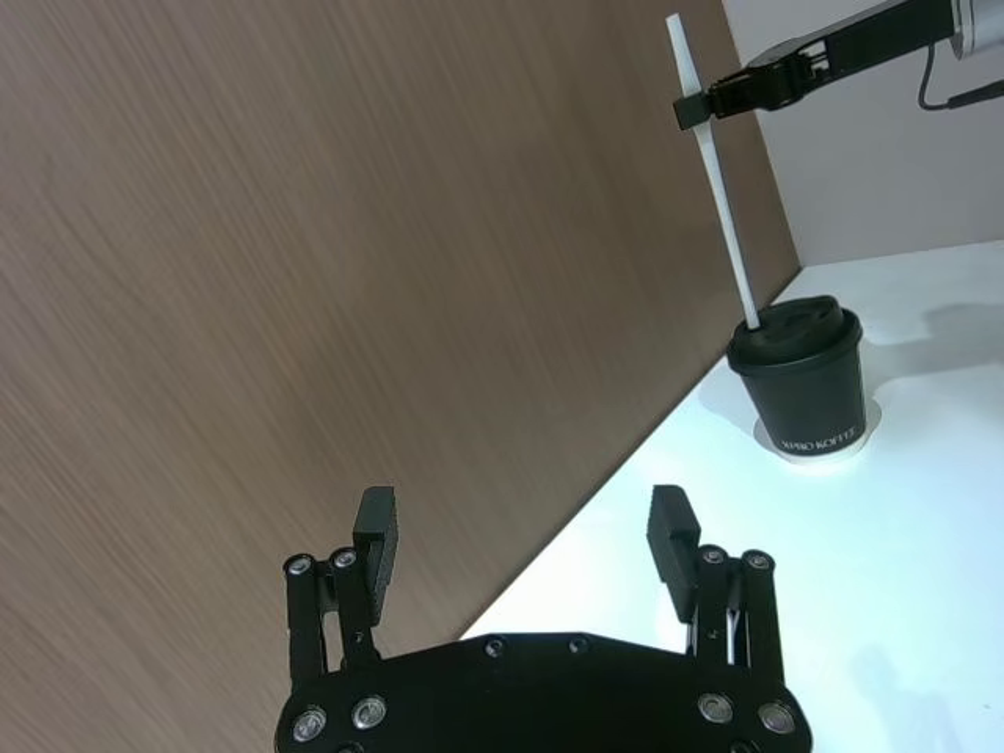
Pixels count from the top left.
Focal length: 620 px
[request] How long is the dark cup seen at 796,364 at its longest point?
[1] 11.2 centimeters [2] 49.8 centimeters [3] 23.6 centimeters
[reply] 1
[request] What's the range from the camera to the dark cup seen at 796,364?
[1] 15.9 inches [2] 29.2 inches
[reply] 1
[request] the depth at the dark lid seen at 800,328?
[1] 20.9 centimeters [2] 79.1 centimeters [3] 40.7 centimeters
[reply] 3
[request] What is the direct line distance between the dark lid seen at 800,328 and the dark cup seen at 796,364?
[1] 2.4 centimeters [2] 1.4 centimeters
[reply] 1
